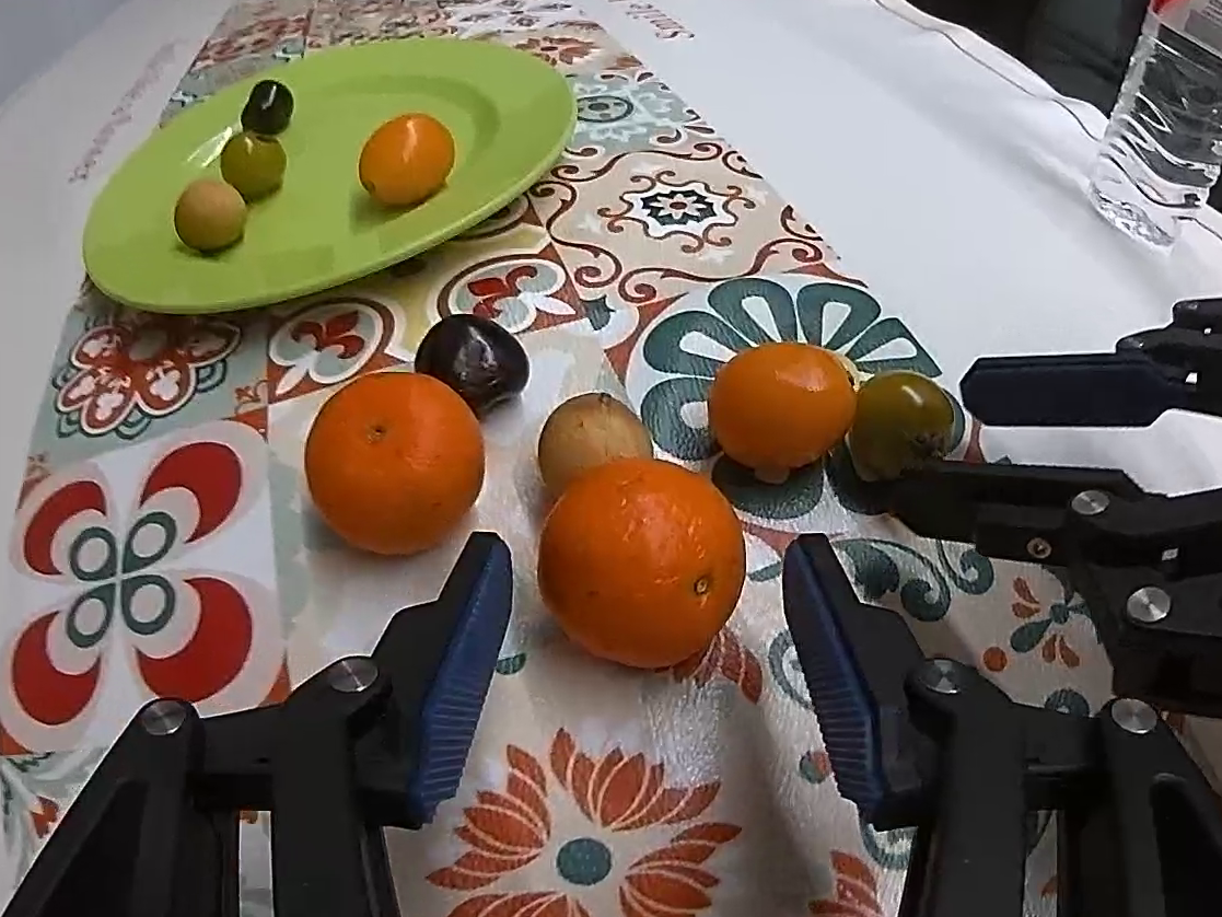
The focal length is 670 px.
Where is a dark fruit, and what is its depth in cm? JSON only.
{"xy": [475, 357], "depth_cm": 16.2}
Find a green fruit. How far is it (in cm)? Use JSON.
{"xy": [906, 420], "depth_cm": 15.0}
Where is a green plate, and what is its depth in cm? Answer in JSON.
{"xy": [316, 233], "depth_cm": 22.3}
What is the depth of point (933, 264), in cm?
23.1
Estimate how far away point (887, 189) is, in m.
0.266
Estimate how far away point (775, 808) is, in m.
0.111
